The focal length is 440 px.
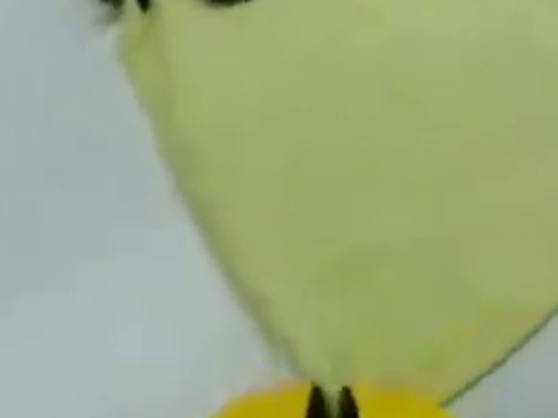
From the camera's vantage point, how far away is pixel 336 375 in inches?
4.75

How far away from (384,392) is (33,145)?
16.0 centimetres

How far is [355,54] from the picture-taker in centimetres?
19.1

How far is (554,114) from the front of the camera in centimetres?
17.8

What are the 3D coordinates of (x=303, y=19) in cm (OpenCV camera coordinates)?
(1.1, -9.4, 20.4)

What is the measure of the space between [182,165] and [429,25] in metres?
0.148

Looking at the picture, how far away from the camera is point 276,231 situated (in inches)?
5.64

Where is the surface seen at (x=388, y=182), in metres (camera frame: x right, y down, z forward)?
(0.039, -0.010, 0.154)

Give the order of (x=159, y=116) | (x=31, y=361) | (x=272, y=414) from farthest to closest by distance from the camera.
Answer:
(x=159, y=116), (x=31, y=361), (x=272, y=414)

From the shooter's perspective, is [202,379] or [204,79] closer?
[202,379]

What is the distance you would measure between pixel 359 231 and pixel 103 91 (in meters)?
0.124

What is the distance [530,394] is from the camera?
0.372 ft

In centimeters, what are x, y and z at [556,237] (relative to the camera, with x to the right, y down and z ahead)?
(10.6, 1.2, 14.4)

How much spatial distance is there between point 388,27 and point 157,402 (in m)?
0.194

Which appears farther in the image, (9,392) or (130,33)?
(130,33)

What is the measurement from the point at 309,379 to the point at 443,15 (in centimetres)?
20.0

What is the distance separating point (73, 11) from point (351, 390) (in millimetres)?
236

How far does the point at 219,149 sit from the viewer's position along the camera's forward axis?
0.160m

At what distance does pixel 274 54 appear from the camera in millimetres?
188

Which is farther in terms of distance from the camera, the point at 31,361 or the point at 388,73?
the point at 388,73

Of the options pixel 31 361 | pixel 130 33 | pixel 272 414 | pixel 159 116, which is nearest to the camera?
pixel 272 414

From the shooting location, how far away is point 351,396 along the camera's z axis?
0.339 feet

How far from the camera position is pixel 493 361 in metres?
0.121
